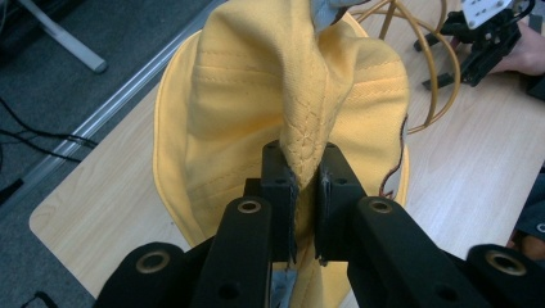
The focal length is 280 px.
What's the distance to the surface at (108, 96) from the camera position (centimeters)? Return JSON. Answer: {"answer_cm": 127.1}
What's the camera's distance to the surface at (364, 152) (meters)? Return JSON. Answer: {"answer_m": 0.129}
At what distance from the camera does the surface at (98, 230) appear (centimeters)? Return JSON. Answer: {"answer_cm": 42.8}
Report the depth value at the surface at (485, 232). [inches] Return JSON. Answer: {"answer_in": 15.0}
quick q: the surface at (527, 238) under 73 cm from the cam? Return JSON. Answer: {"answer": true}
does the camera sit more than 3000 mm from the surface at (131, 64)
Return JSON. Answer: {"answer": false}
